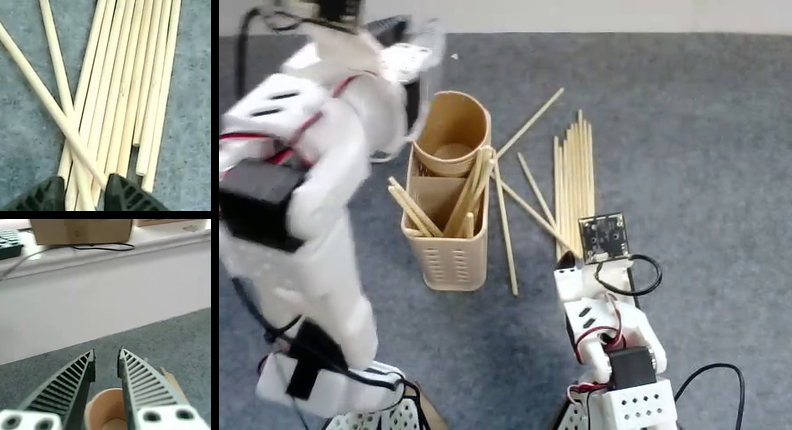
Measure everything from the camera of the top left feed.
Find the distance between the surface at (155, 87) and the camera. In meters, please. 0.205 m from the camera.
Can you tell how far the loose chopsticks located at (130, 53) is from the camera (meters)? Somewhere near 0.215 m.
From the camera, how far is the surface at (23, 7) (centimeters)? 22.6 cm.
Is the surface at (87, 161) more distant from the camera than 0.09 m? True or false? True.
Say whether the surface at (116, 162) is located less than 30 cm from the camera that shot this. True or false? True.
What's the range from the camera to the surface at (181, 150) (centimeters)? Somewhere near 19.5 cm.
